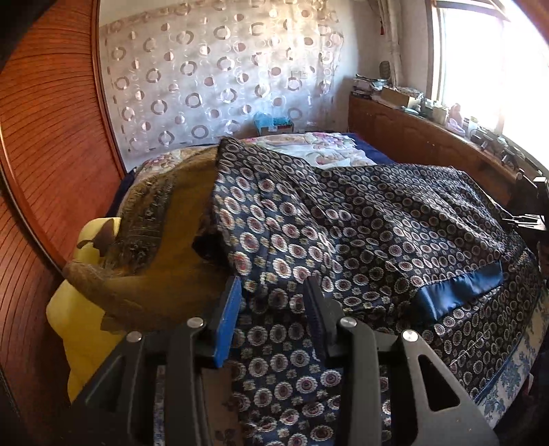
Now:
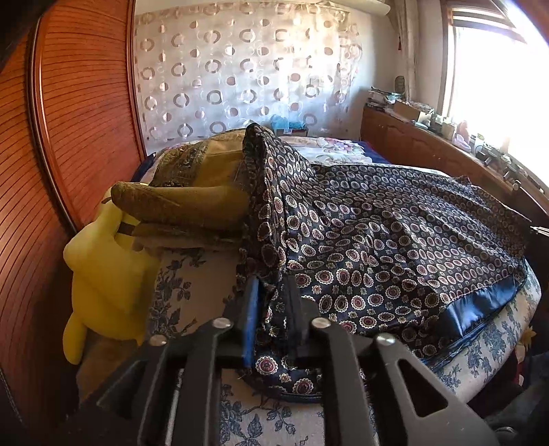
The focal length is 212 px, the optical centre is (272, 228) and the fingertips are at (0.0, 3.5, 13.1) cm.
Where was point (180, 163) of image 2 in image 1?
[142, 214]
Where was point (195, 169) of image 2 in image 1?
[162, 220]
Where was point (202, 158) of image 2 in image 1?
[169, 203]
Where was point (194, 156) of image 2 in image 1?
[158, 203]
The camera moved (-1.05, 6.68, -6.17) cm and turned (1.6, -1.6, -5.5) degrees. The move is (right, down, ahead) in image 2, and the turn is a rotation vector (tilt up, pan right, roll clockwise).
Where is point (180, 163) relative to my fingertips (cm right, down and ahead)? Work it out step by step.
Match in image 1: (142, 214)
Lens distortion: too large to triangulate
Depth by eye ~ 28.6 cm
Right of the camera ~ -13.8 cm
Down from the camera ~ -9.7 cm
Offset = (right, down, depth) - fingertips = (-13.8, -9.7, 28.6) - (0.0, 3.5, 13.1) = (-13.8, -13.2, 15.5) cm
Is that point where the fingertips would close? no
